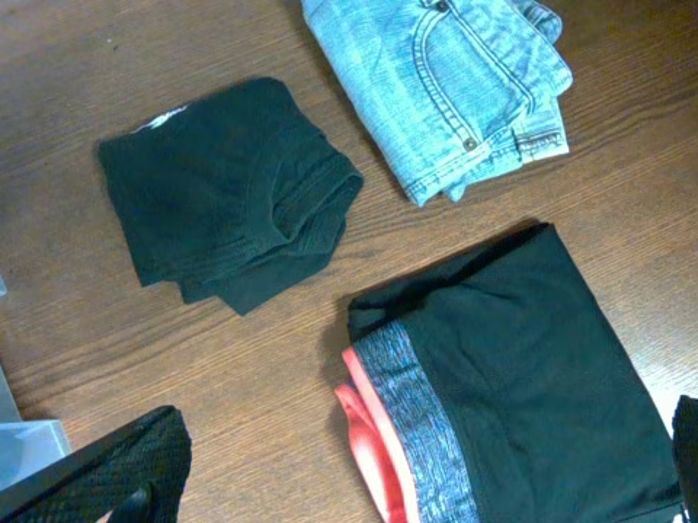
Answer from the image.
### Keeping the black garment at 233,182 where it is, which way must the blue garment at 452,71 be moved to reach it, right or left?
left

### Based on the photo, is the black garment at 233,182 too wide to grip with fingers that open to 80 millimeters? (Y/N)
Y

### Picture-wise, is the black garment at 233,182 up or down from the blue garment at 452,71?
down

